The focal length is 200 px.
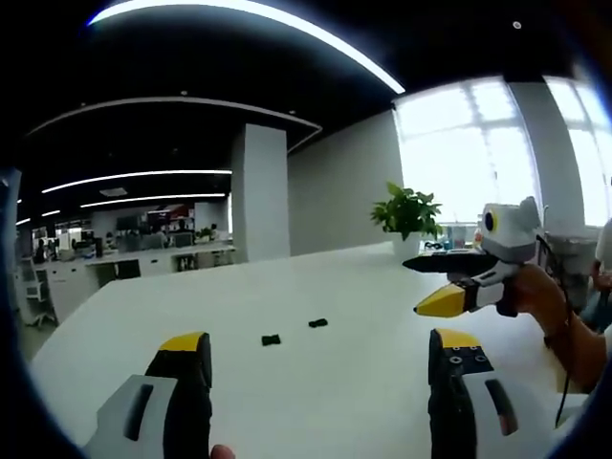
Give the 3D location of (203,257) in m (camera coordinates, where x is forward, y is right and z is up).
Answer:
(3.289, -2.047, -0.285)

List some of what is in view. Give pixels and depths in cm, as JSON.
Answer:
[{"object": "plant", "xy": [406, 212], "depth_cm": 83.0}, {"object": "white tabletop", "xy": [316, 287], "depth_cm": 55.5}]

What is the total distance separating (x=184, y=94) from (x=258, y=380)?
2.502m

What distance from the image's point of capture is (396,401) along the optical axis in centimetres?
14.1

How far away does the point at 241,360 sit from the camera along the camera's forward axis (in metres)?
0.224

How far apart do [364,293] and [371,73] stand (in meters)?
2.195

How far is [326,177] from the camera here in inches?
123.47

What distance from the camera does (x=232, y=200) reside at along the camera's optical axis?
2590mm

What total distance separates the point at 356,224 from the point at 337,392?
2730mm

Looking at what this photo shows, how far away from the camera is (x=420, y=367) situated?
18.4 cm

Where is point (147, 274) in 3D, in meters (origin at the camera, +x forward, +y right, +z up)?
(1.420, -1.594, -0.312)

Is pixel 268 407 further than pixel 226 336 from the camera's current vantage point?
No

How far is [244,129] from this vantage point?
2.267 metres

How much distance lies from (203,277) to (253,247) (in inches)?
68.71

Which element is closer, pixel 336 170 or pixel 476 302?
pixel 476 302

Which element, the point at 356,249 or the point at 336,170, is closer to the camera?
the point at 356,249

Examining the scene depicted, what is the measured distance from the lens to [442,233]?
0.863 metres

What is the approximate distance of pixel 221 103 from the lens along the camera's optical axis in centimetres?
191.4
